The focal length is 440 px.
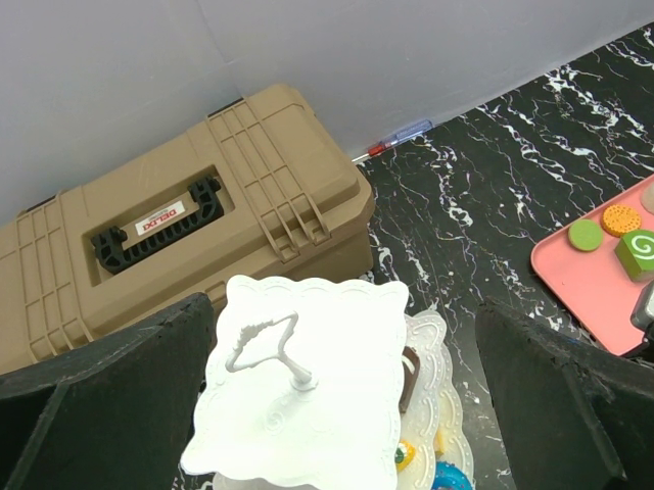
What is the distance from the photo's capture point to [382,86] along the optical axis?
2.256 ft

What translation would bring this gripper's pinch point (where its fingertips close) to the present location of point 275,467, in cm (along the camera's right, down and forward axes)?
(-3.9, 12.6, 13.9)

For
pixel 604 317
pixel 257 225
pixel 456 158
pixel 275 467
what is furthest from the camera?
pixel 456 158

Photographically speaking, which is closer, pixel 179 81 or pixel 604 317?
pixel 604 317

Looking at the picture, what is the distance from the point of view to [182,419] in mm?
124

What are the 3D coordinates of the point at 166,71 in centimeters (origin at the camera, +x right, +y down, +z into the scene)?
(-19.9, -21.5, 56.0)

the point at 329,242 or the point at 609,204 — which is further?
the point at 609,204

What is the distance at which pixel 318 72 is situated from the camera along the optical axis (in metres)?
0.64

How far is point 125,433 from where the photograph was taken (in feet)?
0.30

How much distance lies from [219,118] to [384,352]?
0.38 m

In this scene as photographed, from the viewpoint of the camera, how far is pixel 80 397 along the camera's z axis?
7.8 centimetres

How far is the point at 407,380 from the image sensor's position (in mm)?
393

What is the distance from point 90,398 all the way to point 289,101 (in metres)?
0.51

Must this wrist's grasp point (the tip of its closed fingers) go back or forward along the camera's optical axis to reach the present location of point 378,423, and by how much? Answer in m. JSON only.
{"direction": "forward", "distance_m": 0.140}

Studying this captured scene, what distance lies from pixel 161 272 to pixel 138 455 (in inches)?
14.74

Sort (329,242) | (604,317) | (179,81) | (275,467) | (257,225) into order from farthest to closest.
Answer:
(179,81)
(604,317)
(329,242)
(257,225)
(275,467)

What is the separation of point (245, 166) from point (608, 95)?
0.61m

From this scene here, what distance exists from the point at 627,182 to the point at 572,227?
0.418 ft

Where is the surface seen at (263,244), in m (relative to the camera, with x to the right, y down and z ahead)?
(-0.066, 0.000, 0.467)

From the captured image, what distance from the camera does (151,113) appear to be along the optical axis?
59.1 centimetres

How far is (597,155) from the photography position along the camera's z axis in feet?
2.13

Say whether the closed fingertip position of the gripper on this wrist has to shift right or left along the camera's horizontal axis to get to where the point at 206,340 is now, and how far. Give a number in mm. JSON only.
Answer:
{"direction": "left", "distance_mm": 44}

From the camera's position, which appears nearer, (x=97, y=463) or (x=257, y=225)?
(x=97, y=463)

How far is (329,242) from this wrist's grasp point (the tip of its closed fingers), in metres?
0.34

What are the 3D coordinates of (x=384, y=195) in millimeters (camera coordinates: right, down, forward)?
(93, -79, 706)

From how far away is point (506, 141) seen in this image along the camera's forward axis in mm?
703

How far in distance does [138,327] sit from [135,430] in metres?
0.03
